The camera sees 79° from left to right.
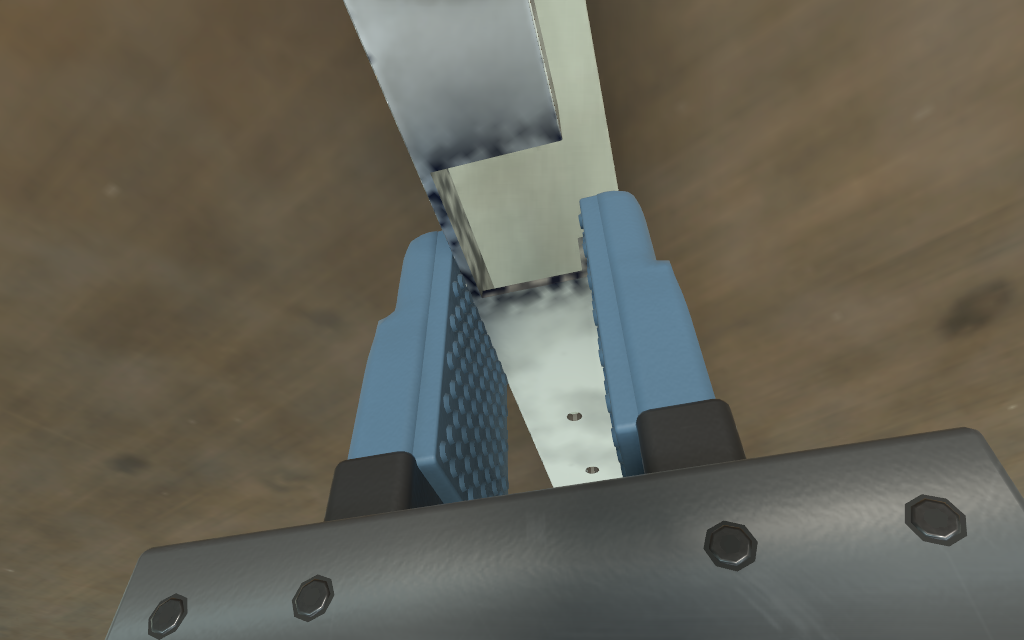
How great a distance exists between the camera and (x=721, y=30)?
0.151 metres

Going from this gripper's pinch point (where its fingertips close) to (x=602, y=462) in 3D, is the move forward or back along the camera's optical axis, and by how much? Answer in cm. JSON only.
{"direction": "forward", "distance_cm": 3.3}

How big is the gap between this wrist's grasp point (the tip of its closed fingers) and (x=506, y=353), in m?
0.016

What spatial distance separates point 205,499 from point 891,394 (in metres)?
0.313

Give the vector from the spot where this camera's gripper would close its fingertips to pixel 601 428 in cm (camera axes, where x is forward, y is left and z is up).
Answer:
(2.2, -1.6, -3.4)

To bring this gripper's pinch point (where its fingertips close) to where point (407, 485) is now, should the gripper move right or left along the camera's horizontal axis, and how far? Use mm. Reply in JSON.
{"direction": "left", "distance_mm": 19}

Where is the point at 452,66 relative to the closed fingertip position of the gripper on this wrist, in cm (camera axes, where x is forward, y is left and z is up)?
(-4.2, 1.4, 2.8)

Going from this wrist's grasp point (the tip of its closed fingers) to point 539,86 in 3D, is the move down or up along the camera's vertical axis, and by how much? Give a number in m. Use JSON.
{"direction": "up", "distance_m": 0.026}

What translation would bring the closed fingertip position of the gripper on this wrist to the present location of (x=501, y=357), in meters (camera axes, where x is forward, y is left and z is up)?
(0.003, 0.008, -0.016)

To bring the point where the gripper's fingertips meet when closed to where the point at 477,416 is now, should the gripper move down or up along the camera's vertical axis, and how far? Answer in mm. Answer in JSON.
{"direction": "down", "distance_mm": 25}

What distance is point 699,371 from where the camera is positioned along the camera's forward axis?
8.1 centimetres

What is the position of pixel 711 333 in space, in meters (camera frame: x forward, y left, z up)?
(0.227, -0.072, -0.005)

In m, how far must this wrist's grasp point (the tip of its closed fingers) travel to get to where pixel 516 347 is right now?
0.014

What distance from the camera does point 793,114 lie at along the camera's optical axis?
167 mm

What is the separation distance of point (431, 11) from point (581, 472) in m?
0.121

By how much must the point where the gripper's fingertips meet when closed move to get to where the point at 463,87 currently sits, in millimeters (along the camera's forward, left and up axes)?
(-40, 13, 26)

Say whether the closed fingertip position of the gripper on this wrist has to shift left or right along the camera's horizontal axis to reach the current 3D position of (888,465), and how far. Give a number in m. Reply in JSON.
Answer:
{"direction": "right", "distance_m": 0.031}

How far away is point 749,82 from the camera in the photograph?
161 mm

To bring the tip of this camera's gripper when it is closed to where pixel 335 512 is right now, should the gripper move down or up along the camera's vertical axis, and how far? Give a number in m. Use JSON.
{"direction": "down", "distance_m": 0.032}
